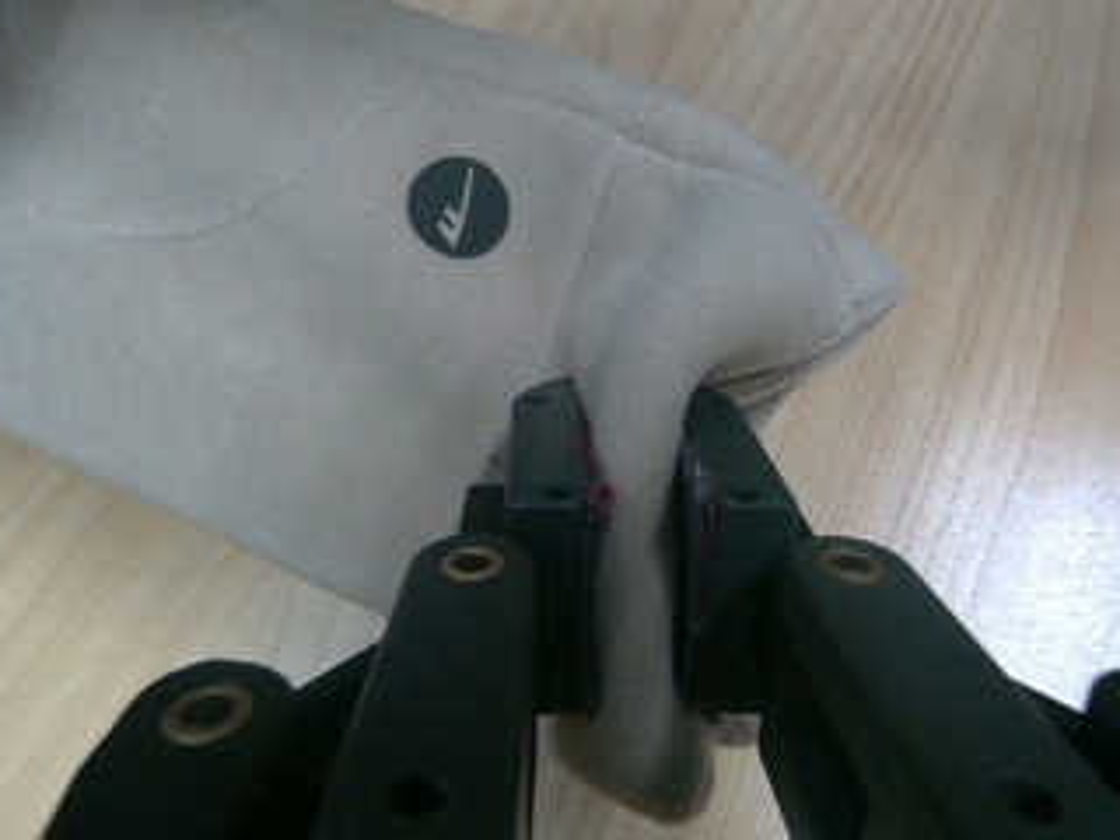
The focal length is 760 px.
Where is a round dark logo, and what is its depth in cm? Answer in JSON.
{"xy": [456, 201], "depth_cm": 12.6}
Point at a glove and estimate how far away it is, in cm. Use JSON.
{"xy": [313, 218], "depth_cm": 12.5}
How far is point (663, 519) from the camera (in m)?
0.090
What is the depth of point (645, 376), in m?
0.096
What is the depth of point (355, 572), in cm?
12.2
